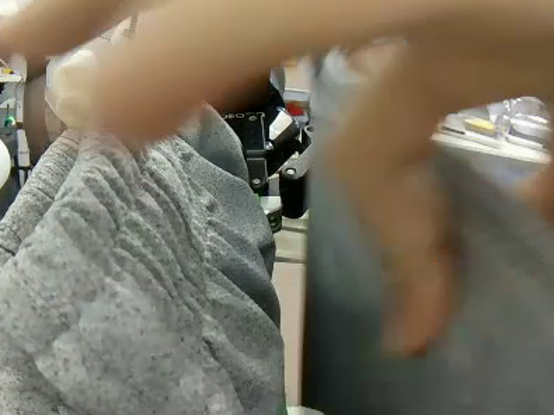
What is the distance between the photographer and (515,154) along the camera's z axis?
1818 millimetres

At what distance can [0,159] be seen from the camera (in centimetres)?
66.0

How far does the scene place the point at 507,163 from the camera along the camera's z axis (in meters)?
1.80

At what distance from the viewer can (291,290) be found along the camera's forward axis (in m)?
0.84

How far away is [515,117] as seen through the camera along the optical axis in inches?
75.66
